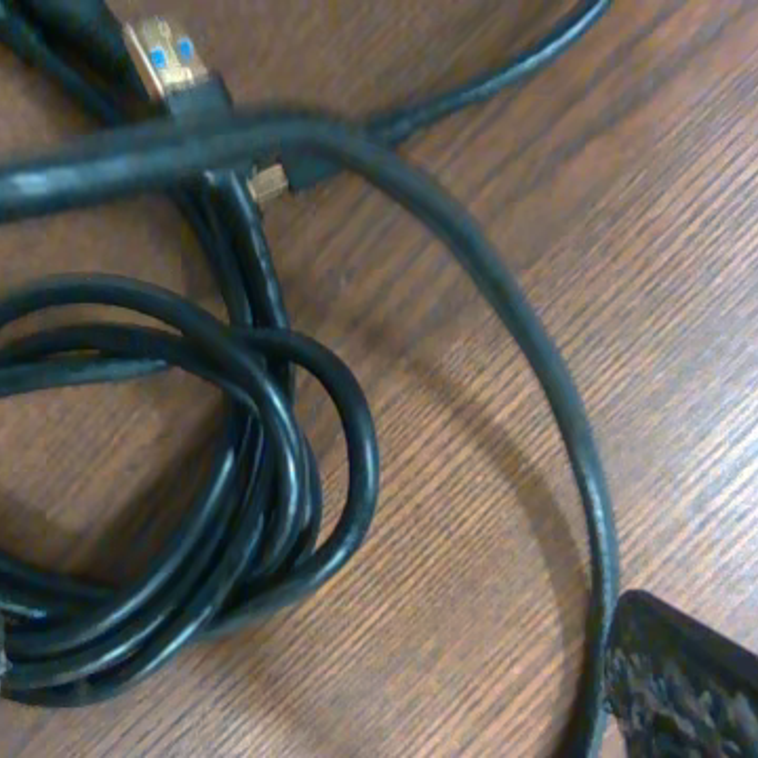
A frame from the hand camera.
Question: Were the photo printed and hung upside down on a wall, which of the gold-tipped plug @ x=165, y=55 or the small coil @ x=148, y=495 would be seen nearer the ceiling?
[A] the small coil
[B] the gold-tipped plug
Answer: A

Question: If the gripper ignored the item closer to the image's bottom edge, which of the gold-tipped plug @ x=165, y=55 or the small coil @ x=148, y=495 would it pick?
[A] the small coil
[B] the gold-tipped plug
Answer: B

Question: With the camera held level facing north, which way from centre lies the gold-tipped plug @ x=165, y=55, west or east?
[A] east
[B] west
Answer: B

